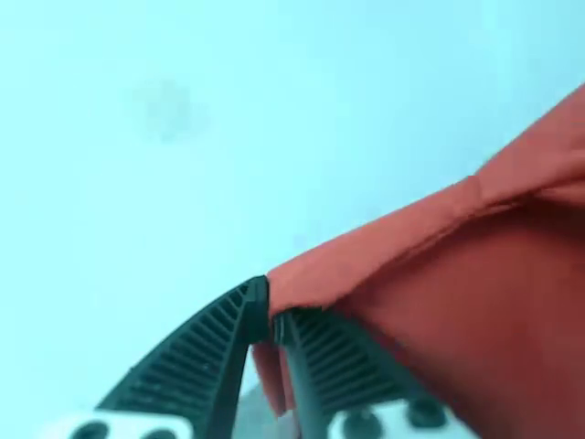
1. The point at (432, 122) and the point at (281, 101): which of them is farther from the lens? Answer in a sentence.
Checking the point at (432, 122) against the point at (281, 101), the farther from the camera turns out to be the point at (432, 122).
2. Depth to the point at (395, 101), please. Answer in a sentence.
The camera sees the point at (395, 101) at a depth of 57.6 centimetres.
3. How far back from the lens is the point at (233, 108)? Answer in a sentence.
The camera sees the point at (233, 108) at a depth of 46.2 centimetres.
4. Estimate depth: the point at (256, 148). Answer in a sentence.
The estimated depth of the point at (256, 148) from the camera is 48.3 centimetres.
5. Guess how far the point at (326, 152) is from the lens. Answer in a sentence.
From the viewpoint of this photo, the point at (326, 152) is 53.3 centimetres away.
